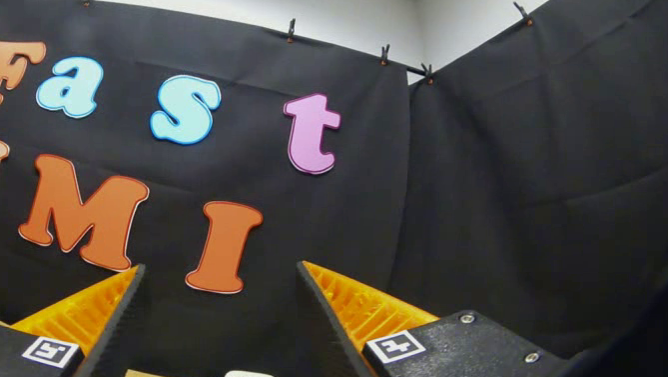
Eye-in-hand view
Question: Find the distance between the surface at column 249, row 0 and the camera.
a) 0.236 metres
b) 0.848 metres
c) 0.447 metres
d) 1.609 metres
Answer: d

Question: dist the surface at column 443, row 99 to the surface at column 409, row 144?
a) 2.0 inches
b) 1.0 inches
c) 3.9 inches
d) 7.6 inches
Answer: d

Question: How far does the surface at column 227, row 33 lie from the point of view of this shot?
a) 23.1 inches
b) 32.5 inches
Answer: b

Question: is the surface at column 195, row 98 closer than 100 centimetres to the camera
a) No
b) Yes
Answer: b

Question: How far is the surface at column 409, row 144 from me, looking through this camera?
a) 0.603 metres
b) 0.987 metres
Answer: b

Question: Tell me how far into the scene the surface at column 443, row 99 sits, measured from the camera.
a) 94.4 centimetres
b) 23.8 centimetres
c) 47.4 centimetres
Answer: a

